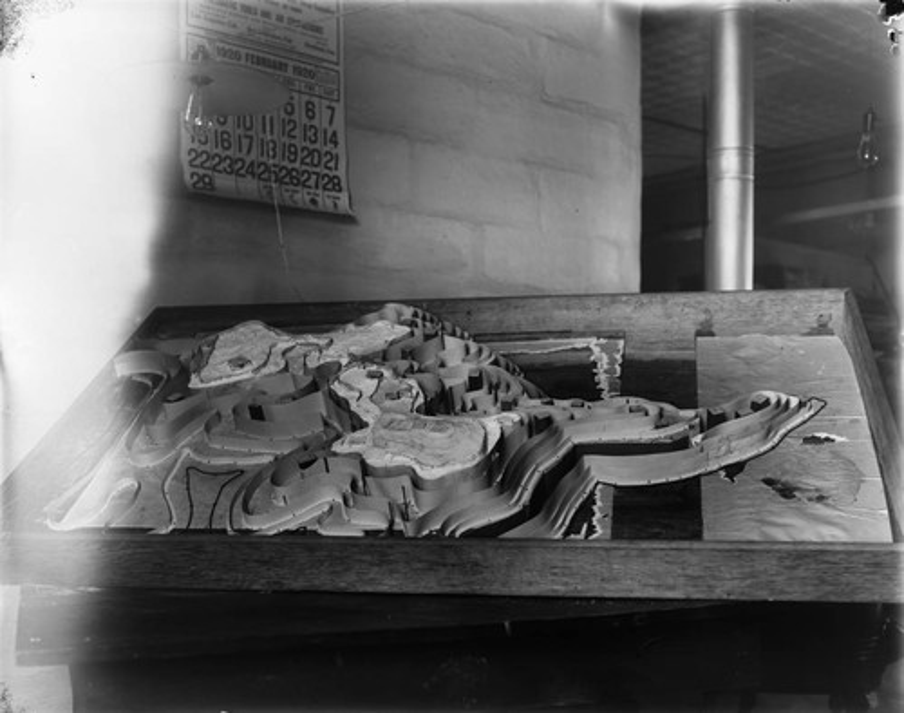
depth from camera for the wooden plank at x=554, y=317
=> 2.83 m.
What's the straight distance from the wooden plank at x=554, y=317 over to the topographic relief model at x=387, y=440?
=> 0.51 m.
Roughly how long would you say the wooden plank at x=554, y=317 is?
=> 1.14 m.
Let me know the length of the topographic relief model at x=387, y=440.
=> 1.11 m.
